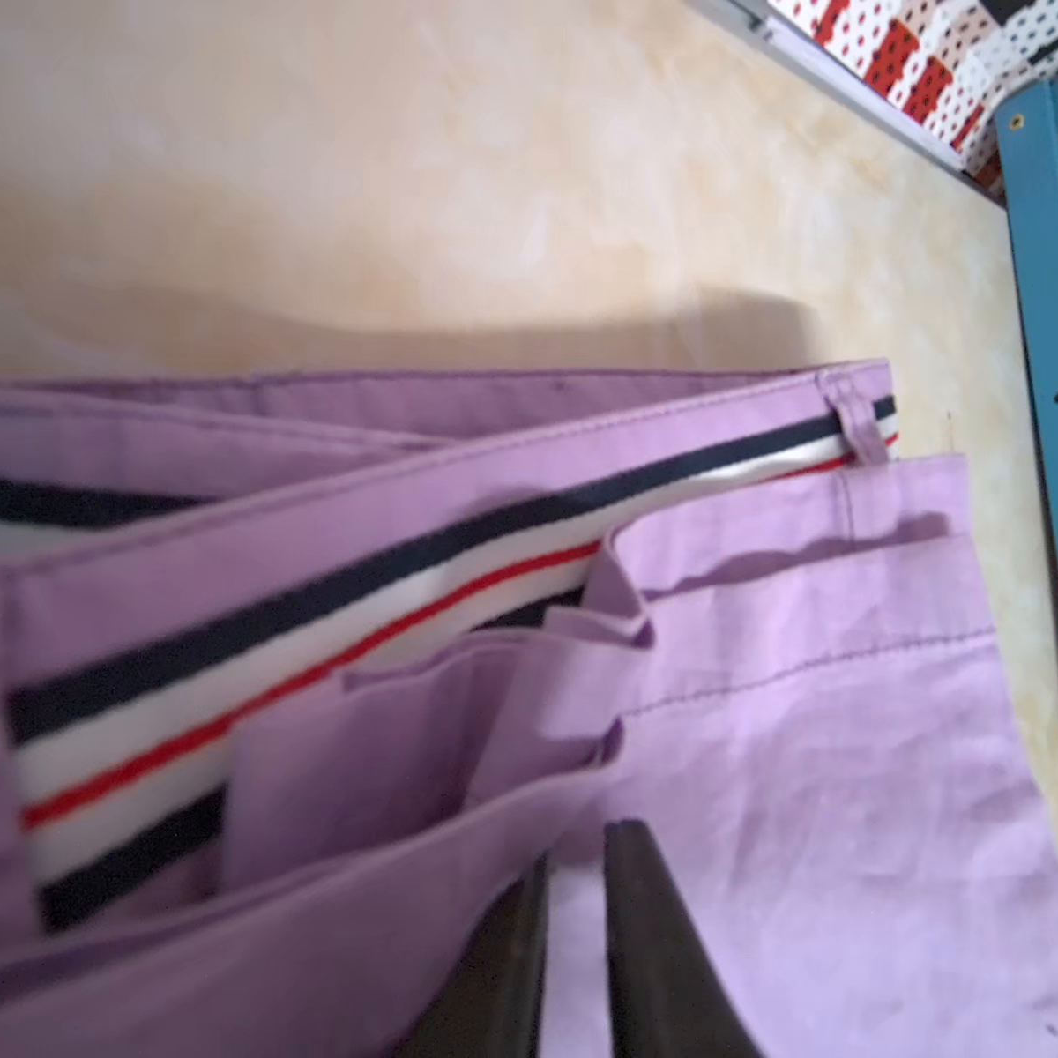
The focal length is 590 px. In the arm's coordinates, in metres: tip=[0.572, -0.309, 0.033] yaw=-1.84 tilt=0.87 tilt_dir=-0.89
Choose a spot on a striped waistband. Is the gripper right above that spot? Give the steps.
Striped waistband: pixel (354, 621)
Going straight down, the gripper lands at: (566, 857)
Offset right in the picture ≈ -0.034 m
Offset up in the picture ≈ 0.035 m
Picture right, in the arm's axes = (cos(yaw), sin(yaw)) = (cos(-1.84), sin(-1.84)) = (-0.266, -0.964)
Picture up, in the arm's axes = (-sin(yaw), cos(yaw)) = (0.964, -0.266)
Move = offset right × picture right + offset up × picture up = -0.034 × (-0.266, -0.964) + 0.035 × (0.964, -0.266) = (0.043, 0.023) m
New position = tip + move = (0.572, -0.309) + (0.043, 0.023) = (0.615, -0.286) m
Distance to move = √(0.043² + 0.023²) = 0.049 m
Lined up (within 0.02 m)? 0.049 ≥ 0.02, so no
